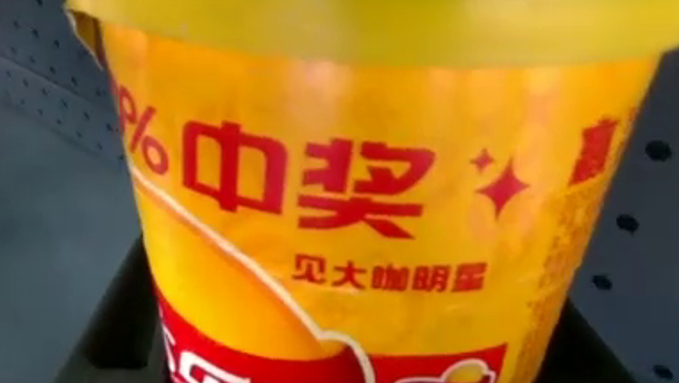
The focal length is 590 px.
### dist point (47, 197) to the chip can at pixel (381, 163)?
around 33.8 cm

### camera to the chip can at pixel (381, 163) distance pls
around 5.1 cm

### the depth at point (11, 147)?
around 37.6 cm

### How far is it from point (406, 101) over to point (410, 364)?
around 3.0 cm

### Does the gap between the lens and point (406, 101) exceed 2.6 cm? (yes/no)
yes

